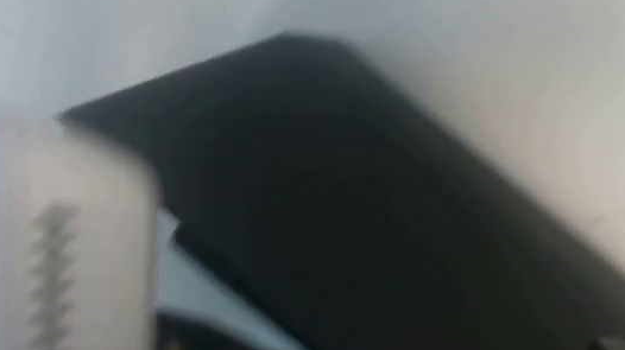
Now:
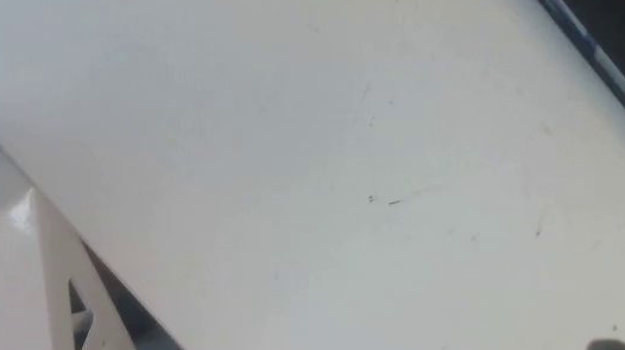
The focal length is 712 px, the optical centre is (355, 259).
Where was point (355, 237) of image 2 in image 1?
out of view
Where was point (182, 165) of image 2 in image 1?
out of view
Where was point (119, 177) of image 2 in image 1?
out of view
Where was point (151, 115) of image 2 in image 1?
out of view
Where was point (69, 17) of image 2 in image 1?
out of view
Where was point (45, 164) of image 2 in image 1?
out of view
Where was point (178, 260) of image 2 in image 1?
out of view
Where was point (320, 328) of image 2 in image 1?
out of view
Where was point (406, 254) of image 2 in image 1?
out of view
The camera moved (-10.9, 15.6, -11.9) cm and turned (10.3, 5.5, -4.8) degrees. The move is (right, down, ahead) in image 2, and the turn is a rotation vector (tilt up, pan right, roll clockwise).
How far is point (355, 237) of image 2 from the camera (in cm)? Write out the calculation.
Same point in image 1: out of view, so can't triangulate
Depth ≈ 34.3 cm
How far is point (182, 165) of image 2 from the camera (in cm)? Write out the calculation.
Same point in image 1: out of view, so can't triangulate
Depth ≈ 36.1 cm
